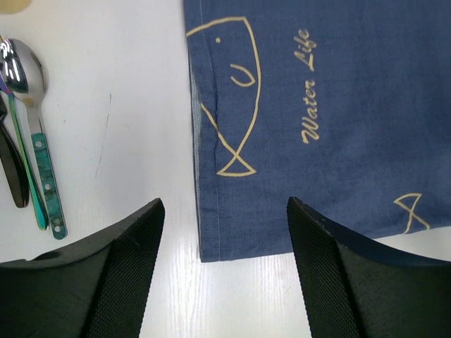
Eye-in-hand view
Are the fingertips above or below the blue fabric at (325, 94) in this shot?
Below
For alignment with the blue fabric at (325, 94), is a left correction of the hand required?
No
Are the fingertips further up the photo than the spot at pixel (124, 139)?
No
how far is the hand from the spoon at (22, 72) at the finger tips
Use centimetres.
Around 27.6 centimetres
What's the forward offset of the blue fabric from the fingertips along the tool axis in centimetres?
Around 23.7 centimetres
